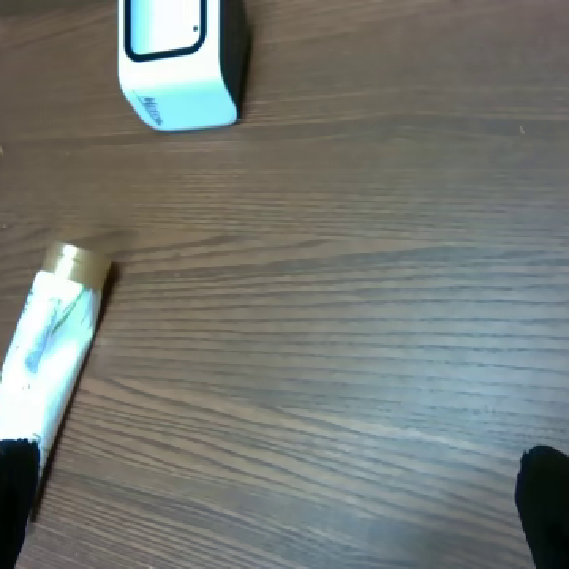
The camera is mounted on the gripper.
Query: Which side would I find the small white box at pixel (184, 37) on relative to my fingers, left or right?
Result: left
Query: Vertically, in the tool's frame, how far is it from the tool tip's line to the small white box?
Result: up by 8.0 cm
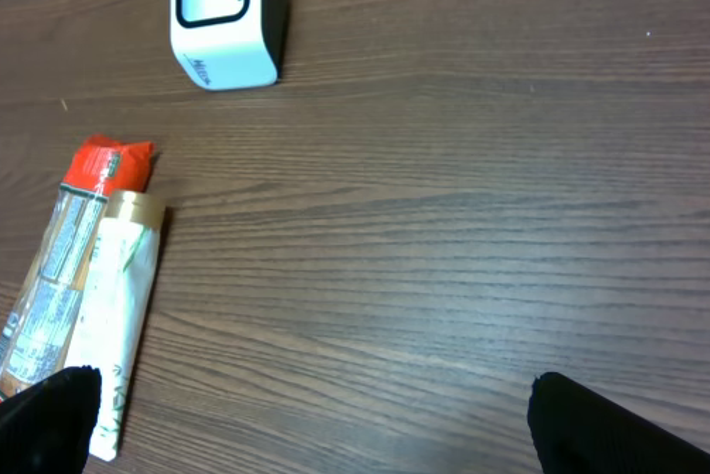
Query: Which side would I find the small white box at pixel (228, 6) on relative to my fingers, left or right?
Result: left
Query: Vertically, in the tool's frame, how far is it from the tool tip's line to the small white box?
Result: up by 8.0 cm
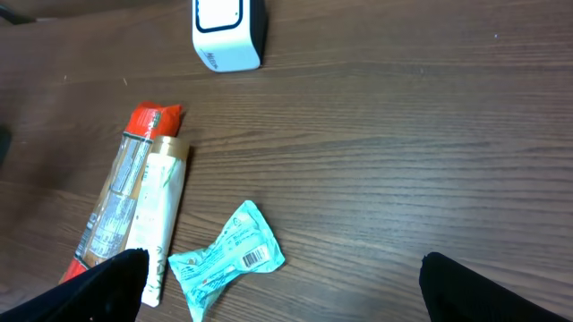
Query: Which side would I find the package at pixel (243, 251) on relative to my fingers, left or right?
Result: left
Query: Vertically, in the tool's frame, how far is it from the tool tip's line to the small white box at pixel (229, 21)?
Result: up by 8.0 cm
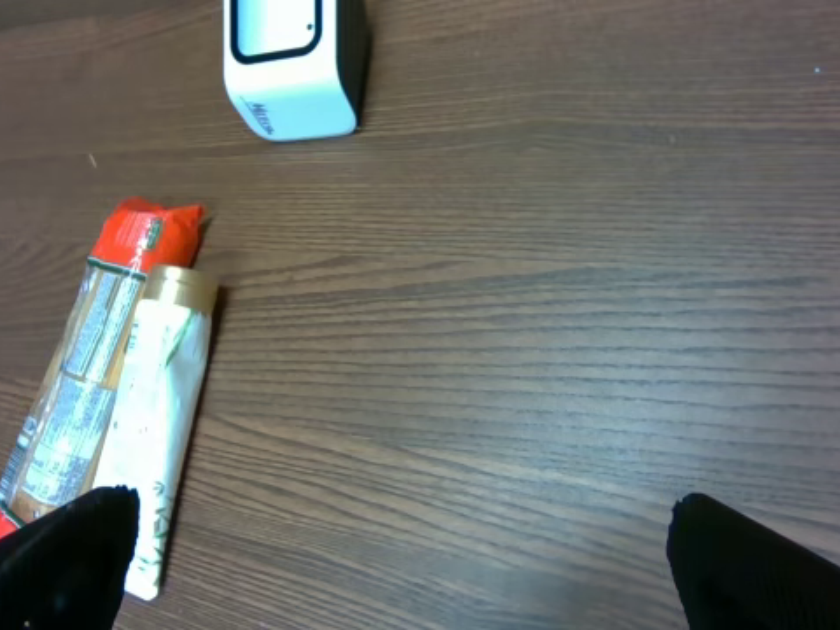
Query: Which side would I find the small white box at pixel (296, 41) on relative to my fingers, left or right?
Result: left
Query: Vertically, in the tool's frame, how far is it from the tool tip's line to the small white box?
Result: up by 8.0 cm
